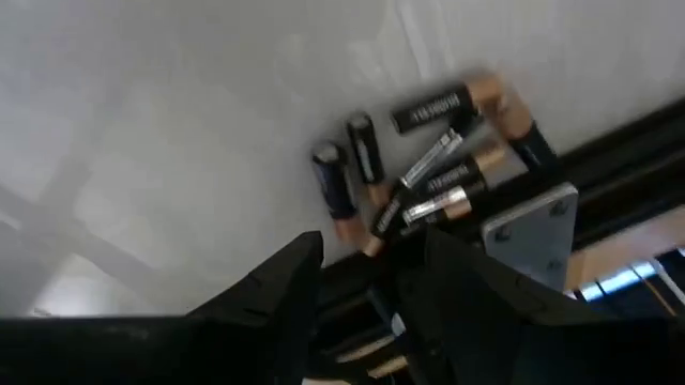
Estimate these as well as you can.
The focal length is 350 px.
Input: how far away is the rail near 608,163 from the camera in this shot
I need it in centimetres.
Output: 17.9 cm from the camera.
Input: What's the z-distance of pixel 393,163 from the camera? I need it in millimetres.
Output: It's 160 mm away.
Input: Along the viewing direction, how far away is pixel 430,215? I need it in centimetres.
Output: Roughly 17.3 cm.
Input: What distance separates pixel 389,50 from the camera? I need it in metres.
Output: Around 0.128 m.
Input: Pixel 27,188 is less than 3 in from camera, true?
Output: Nope
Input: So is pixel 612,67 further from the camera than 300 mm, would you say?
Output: Nope
